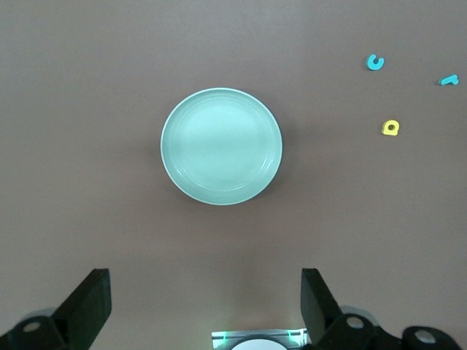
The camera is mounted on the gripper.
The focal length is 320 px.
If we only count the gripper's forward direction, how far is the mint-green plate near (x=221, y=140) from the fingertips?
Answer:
Still 388 mm.
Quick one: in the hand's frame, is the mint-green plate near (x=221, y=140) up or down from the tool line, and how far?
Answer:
Move 49 mm up.
